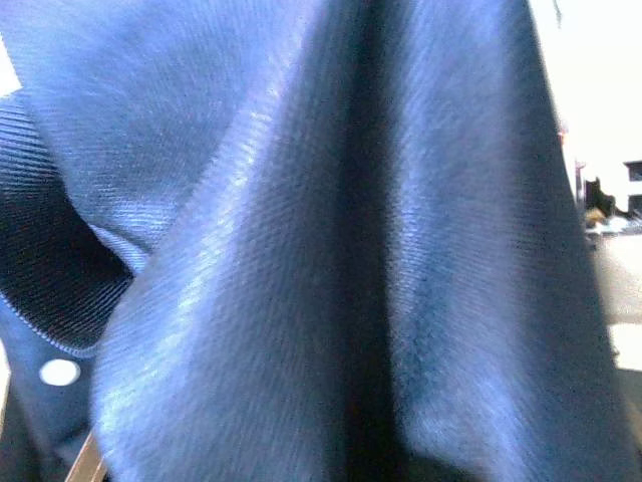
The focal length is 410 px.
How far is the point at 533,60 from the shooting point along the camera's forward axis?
0.199 ft

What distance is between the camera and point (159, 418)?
0.056 m

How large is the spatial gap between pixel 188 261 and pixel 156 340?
0.041ft

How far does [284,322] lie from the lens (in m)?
0.059

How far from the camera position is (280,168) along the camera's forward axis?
0.058 metres

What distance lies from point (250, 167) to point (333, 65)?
2.0cm

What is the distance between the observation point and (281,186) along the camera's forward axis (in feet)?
0.191

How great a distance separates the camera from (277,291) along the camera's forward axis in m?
0.058

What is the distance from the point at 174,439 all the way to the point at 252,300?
2.2 cm

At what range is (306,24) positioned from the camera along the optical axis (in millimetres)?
60

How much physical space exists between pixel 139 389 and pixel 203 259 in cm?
2.1

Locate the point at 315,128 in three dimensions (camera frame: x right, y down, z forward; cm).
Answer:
(-0.1, -1.6, 5.9)

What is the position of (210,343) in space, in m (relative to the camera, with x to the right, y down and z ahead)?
(-0.016, 0.015, 0.057)

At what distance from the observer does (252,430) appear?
2.27 inches

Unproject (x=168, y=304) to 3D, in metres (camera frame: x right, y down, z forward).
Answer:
(-0.023, 0.010, 0.060)

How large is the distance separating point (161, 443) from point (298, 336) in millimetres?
24

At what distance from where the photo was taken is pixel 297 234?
0.059 meters
